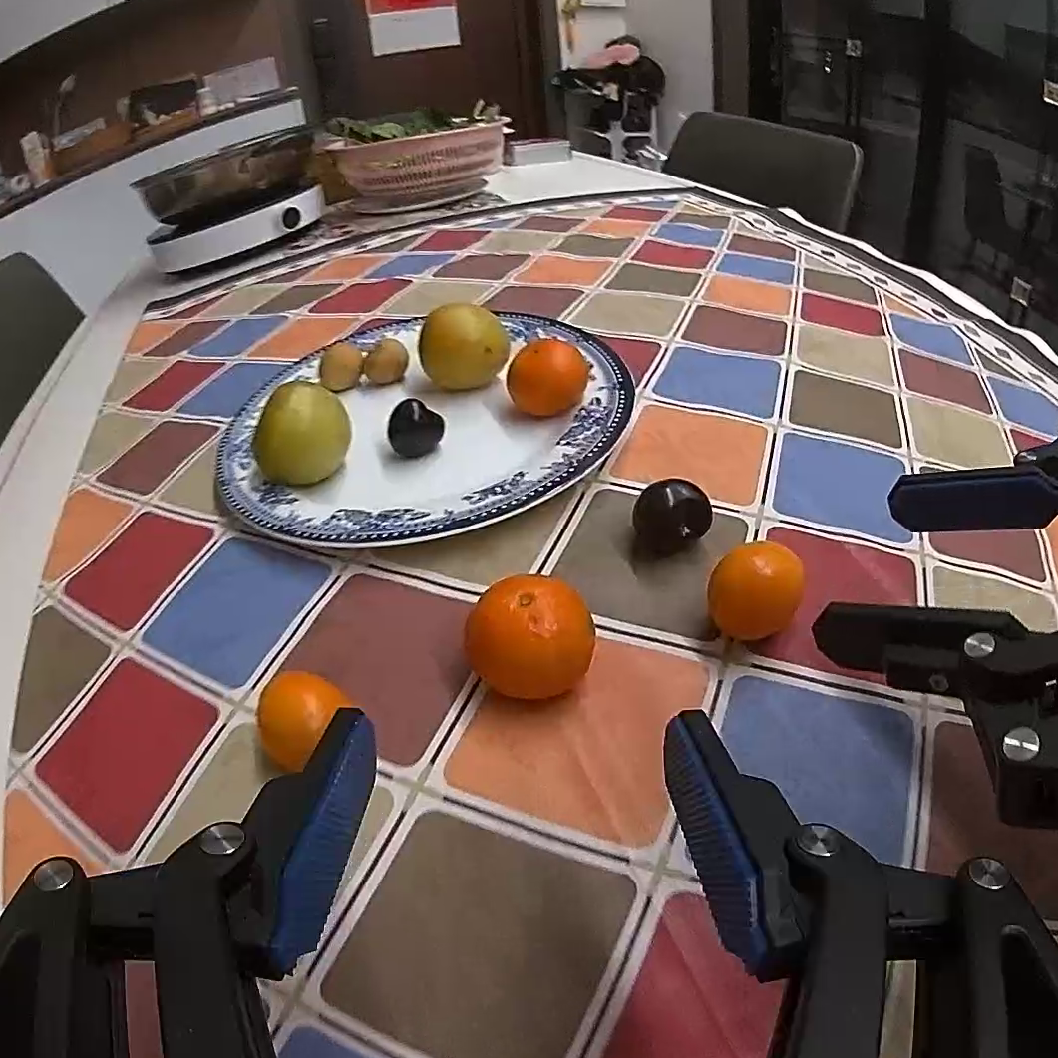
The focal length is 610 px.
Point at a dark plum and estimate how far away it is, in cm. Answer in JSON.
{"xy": [672, 516], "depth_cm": 22.0}
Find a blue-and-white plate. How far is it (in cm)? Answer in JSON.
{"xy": [577, 473], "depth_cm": 24.8}
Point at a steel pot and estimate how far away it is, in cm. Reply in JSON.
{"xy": [231, 202], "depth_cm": 59.2}
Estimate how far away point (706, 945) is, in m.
0.134
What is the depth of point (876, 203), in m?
1.272
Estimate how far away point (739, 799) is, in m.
0.088
